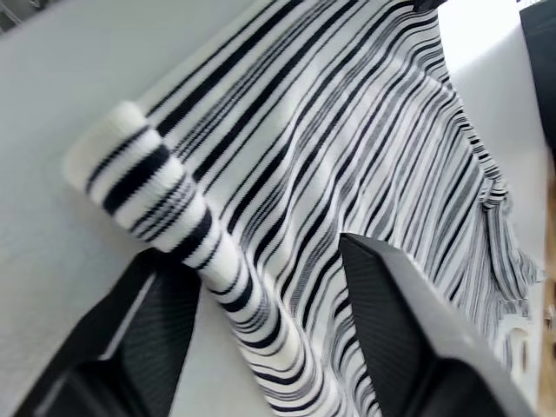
Q: From the camera, how far is pixel (461, 169) in inches? A rough figure will do.
A: 9 inches
Q: Find the depth of pixel (67, 13). I need it in inches. A rough figure will do.
A: 3 inches
Q: Can you see whether pixel (295, 372) or pixel (148, 154) is farther from the camera?
A: pixel (295, 372)
Q: Between pixel (148, 154) and pixel (295, 372), how far is it in inches? A rough figure will do.
A: 4 inches
Q: Need depth of pixel (20, 104) from the camera. I need it in inches. A rough figure will do.
A: 3 inches
Q: How far away does pixel (82, 79) sit from the point where this was shot in inches? A rough figure will do.
A: 3 inches
Q: quick q: pixel (103, 262) under 5.5 inches from the cam? Write 1 for yes and 0 for no.
A: 1
Q: How far is pixel (67, 13) away from pixel (103, 262) in inches? A rough figure will do.
A: 3 inches
